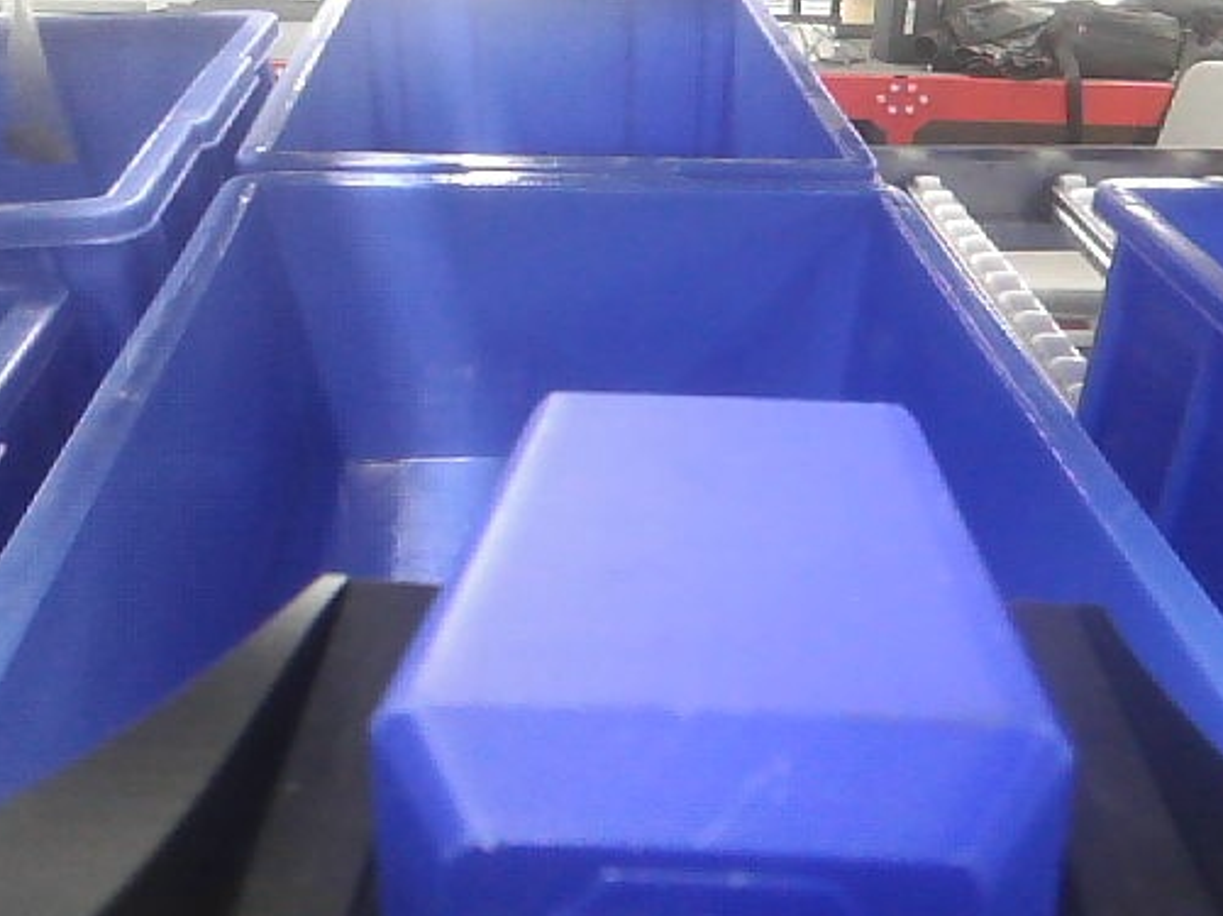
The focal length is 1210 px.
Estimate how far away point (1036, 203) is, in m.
1.097
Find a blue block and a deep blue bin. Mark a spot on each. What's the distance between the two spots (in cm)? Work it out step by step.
Blue block: pixel (716, 663), depth ≈ 7.7 cm
Deep blue bin: pixel (633, 330), depth ≈ 66.1 cm
Gap in the image plane ≈ 6.5 cm
Depth gap = 66.1 - 7.7 = 58.4 cm
Total distance = √(gap in the image plane² + depth gap²) = √(6.5² + 58.4²) = 58.8 cm
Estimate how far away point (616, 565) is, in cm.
8.9
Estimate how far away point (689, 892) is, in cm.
6.7
